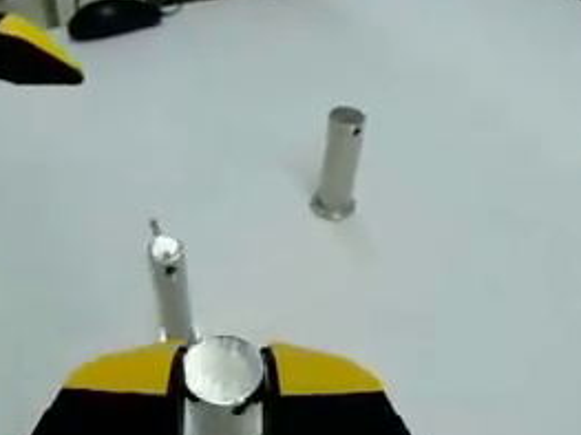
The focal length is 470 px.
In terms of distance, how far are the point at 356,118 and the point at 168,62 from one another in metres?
0.246

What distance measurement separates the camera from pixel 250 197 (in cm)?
28.4

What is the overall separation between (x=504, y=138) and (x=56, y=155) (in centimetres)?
34.8

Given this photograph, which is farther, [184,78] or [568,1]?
[568,1]

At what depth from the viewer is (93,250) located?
0.788 feet

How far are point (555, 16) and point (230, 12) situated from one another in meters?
0.559

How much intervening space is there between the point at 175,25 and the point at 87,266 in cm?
35.4

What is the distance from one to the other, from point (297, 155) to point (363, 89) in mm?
119

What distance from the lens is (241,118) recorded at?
34.9 cm

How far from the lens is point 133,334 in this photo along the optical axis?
0.677ft

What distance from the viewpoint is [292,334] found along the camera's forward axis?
217mm

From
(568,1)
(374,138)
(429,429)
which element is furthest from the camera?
(568,1)

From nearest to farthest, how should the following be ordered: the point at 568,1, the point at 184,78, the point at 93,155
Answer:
the point at 93,155, the point at 184,78, the point at 568,1

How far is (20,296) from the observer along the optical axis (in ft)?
0.690

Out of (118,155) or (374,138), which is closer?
(118,155)

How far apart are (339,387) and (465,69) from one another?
17.11 inches

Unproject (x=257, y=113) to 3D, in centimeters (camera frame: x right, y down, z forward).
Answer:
(-2.5, -8.0, 35.5)

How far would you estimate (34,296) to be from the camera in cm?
21.2

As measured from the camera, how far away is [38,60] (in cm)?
17.4

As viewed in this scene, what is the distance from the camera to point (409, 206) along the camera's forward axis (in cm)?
28.8

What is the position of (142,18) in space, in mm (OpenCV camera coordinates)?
(-161, -219, 465)

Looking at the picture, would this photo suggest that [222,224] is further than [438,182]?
No

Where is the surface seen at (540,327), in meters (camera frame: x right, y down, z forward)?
(0.136, 0.063, 0.224)
